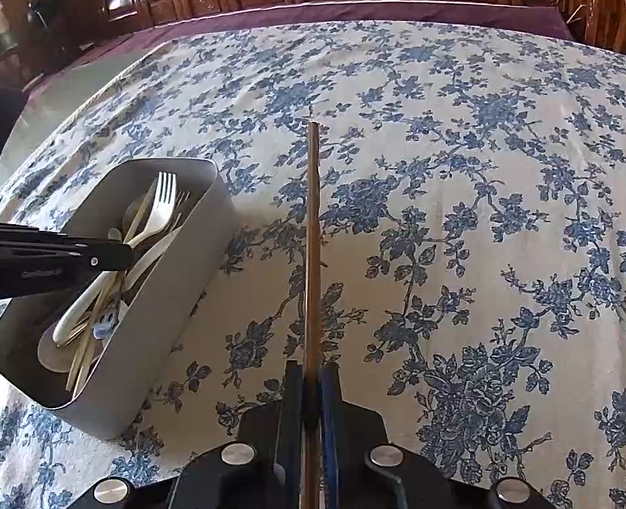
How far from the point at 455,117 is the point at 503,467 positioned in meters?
0.320

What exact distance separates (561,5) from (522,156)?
1.008 meters

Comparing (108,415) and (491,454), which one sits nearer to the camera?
(491,454)

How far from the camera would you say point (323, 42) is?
56.1cm

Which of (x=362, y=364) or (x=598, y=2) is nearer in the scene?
(x=362, y=364)

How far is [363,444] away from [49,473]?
0.247 m

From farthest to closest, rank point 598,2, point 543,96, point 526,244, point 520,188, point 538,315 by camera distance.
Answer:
point 598,2 → point 543,96 → point 520,188 → point 526,244 → point 538,315

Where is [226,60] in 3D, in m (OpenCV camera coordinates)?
(-0.137, -0.310, 0.586)

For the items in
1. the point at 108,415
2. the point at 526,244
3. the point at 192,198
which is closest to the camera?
the point at 108,415

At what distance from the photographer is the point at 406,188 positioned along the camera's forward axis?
1.034ft

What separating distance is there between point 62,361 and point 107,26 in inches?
74.84

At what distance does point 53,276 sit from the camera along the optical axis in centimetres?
16.9

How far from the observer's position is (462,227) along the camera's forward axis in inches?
10.97

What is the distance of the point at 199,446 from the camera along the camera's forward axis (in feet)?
0.680

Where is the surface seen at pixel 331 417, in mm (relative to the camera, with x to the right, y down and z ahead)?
(4, 39, 93)

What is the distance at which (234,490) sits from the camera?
6.9 centimetres

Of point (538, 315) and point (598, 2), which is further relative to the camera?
point (598, 2)

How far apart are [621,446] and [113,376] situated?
11.37 inches

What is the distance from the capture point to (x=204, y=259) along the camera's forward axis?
277 millimetres

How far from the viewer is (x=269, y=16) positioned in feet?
3.624

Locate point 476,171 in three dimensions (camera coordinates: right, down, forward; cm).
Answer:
(13.5, -7.0, 31.5)

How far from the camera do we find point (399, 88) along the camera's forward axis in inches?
16.70

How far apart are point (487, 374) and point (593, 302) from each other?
94 millimetres
